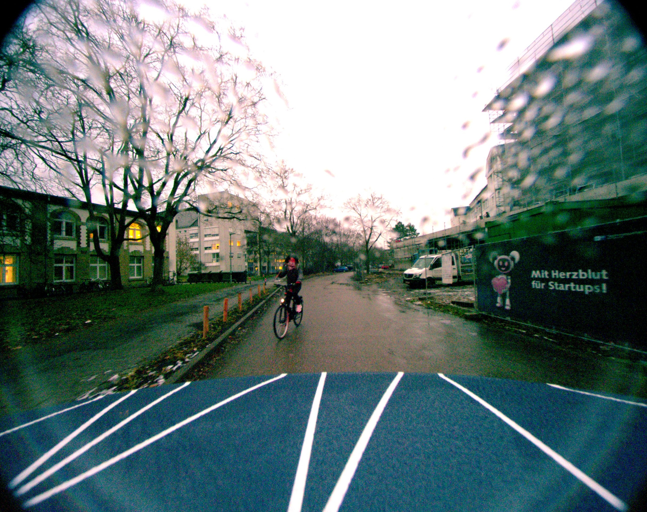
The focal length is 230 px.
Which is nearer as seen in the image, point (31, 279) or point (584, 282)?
point (584, 282)

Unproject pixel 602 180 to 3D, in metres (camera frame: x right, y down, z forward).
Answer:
(21.13, -5.94, 17.30)

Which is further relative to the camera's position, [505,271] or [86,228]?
[86,228]

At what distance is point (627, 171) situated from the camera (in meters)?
16.6

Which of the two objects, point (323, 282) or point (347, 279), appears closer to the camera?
point (323, 282)

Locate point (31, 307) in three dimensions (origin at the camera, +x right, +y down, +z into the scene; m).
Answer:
(-13.69, 2.26, 10.60)

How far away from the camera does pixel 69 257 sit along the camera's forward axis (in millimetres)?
19055

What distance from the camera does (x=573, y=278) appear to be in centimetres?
382

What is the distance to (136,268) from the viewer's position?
23263mm

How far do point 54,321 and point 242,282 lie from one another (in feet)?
52.1

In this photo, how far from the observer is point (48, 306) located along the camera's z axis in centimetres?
1056

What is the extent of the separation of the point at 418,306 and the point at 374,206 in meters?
21.9

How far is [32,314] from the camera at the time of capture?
8725mm

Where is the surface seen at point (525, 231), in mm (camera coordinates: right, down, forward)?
(5251, -700, 5958)

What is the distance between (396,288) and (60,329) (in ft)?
54.1

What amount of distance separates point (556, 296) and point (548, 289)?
181 mm

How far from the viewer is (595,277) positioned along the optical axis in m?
3.54

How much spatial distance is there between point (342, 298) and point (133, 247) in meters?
23.0

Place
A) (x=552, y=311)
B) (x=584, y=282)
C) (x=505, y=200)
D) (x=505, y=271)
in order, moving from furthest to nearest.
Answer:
(x=505, y=200) > (x=505, y=271) > (x=552, y=311) > (x=584, y=282)

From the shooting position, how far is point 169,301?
427 inches

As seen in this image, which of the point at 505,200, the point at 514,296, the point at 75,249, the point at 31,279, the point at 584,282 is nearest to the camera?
the point at 584,282

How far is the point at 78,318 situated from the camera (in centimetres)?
771

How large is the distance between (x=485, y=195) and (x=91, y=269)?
74826mm
